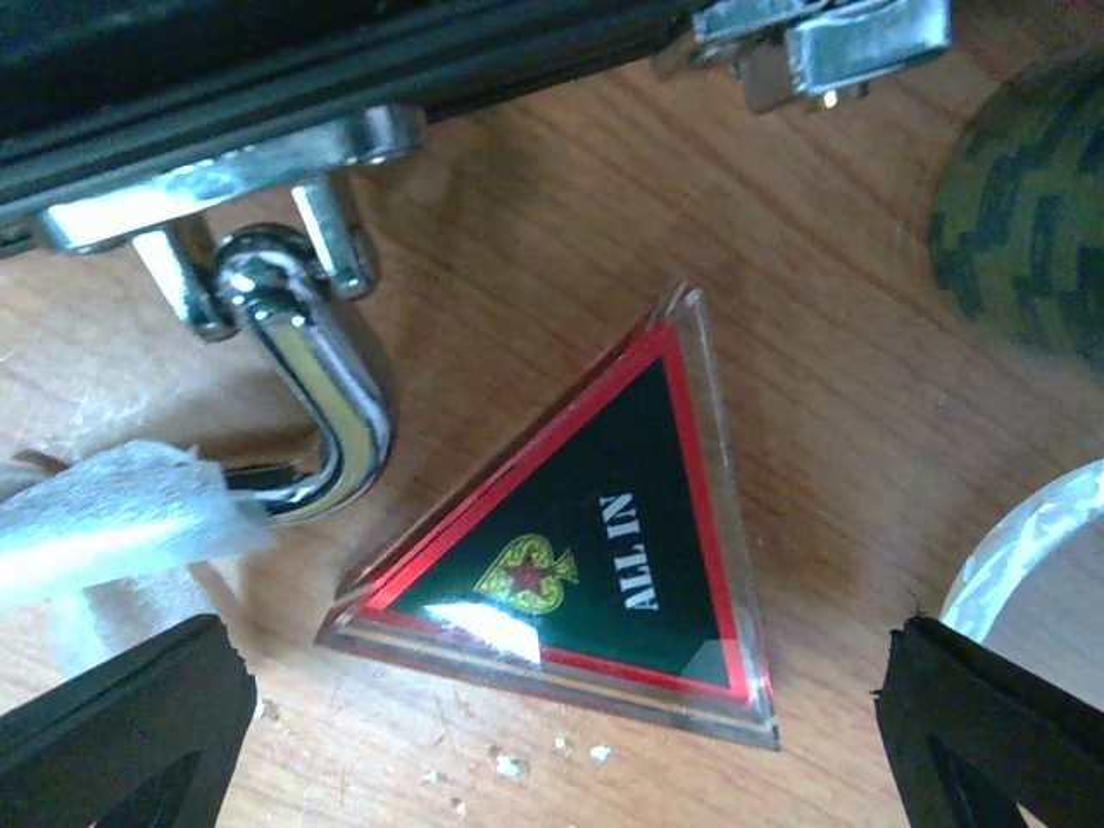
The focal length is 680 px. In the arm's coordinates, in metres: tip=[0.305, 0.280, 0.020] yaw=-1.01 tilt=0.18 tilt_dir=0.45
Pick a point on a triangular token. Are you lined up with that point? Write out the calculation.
Triangular token: pixel (580, 573)
Going straight down, the gripper lands at: (560, 636)
Offset right in the picture: about 0.003 m
Offset up in the picture: about 0.010 m
Picture right, in the arm's axes = (cos(yaw), sin(yaw)) = (cos(-1.01), sin(-1.01)) = (0.532, -0.847)
Picture up, in the arm's axes = (-sin(yaw), cos(yaw)) = (0.847, 0.532)
Move = offset right * picture right + offset up * picture up = 0.003 * (0.532, -0.847) + 0.010 * (0.847, 0.532) = (0.010, 0.003) m
Target = tip + move = (0.305, 0.280) + (0.010, 0.003) = (0.315, 0.283) m
Length of the move = sqrt(0.010^2 + 0.003^2) = 0.010 m
Lined up (within 0.02 m)? 0.010 < 0.02, so yes
